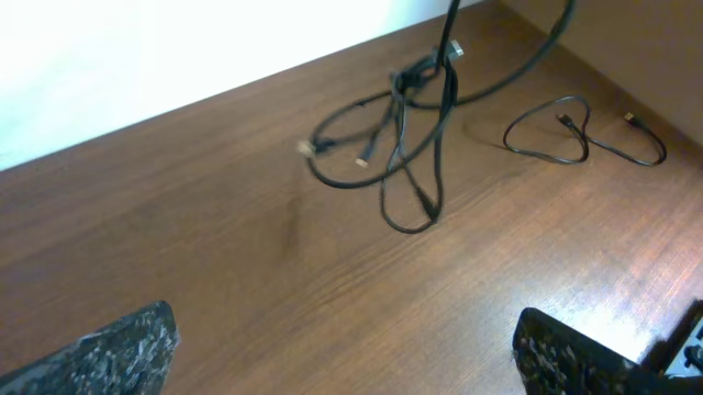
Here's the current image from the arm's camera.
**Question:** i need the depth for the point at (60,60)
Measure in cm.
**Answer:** The depth is 44.7 cm.

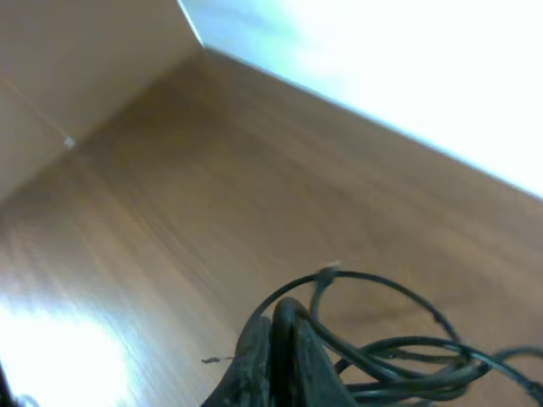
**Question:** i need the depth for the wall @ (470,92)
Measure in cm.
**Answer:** The depth is 48.0 cm.

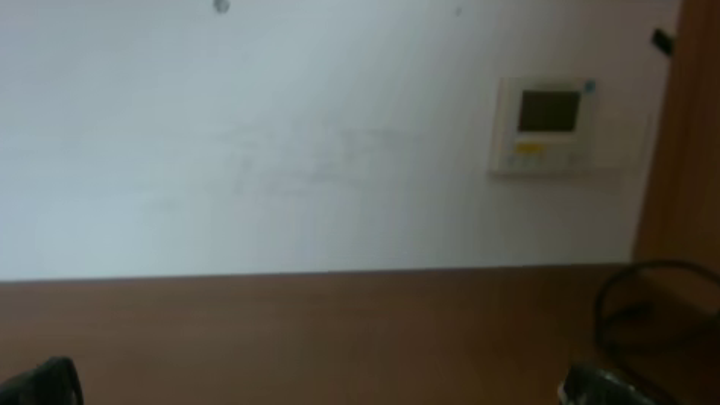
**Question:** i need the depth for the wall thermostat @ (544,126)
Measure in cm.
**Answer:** The depth is 66.4 cm.

